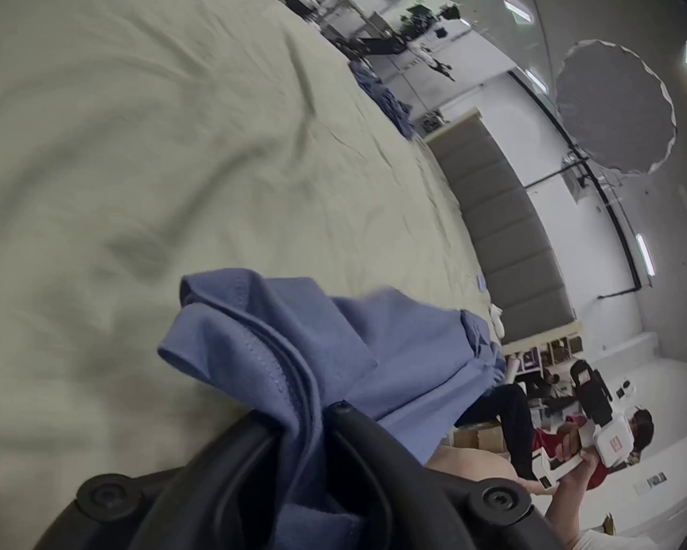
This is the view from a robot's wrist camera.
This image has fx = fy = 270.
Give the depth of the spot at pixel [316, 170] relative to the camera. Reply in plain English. The spot at pixel [316, 170] appears at a camera distance of 238 millimetres.
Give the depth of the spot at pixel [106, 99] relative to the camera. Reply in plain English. The spot at pixel [106, 99] appears at a camera distance of 86 millimetres.
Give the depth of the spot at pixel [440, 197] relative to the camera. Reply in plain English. The spot at pixel [440, 197] appears at a camera distance of 858 millimetres.
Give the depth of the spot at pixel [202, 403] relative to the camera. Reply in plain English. The spot at pixel [202, 403] appears at a camera distance of 94 millimetres.
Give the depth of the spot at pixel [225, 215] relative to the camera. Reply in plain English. The spot at pixel [225, 215] appears at a camera distance of 137 millimetres.
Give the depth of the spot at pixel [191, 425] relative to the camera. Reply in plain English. The spot at pixel [191, 425] appears at a camera distance of 86 millimetres.
